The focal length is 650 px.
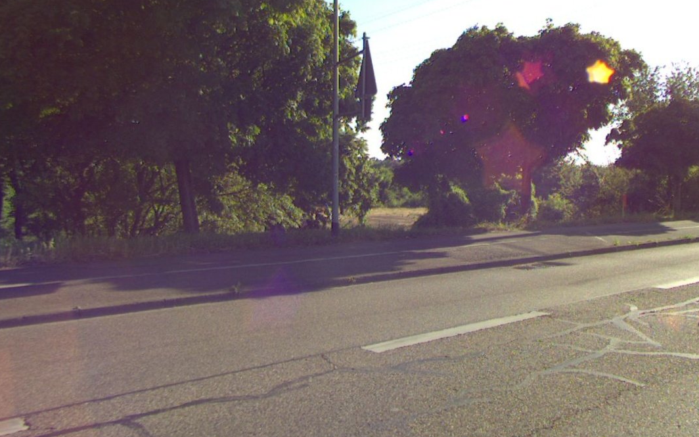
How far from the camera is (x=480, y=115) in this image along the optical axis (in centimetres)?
1705

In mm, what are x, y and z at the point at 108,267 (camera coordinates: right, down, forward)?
(-3611, 702, 9806)

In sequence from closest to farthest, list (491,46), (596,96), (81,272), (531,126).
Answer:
(81,272)
(491,46)
(531,126)
(596,96)

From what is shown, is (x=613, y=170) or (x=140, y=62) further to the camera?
(x=613, y=170)

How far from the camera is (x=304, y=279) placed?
371 inches

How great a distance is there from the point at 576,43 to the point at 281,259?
980cm

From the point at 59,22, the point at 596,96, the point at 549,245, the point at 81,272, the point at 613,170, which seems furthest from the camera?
the point at 613,170

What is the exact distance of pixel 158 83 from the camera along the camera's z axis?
11428 millimetres

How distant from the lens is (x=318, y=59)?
13.2 metres

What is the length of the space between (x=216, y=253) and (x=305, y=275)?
2.45 metres

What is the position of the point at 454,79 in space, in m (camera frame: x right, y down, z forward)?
(2.67, -3.40, 16.41)

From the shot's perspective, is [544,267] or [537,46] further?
[537,46]

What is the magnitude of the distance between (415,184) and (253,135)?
21.6 ft

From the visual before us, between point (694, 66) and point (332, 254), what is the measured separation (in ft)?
96.9

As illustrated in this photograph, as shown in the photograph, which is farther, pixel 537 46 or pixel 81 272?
pixel 537 46

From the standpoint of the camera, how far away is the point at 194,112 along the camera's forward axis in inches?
470

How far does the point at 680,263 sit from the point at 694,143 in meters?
14.2

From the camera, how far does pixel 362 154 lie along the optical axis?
3400 cm

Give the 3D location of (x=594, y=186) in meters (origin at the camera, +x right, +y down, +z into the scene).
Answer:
(13.12, -1.68, 34.99)

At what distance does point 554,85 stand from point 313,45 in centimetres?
698

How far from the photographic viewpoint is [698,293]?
9.09m

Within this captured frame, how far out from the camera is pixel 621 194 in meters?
32.8

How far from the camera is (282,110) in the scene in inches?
532
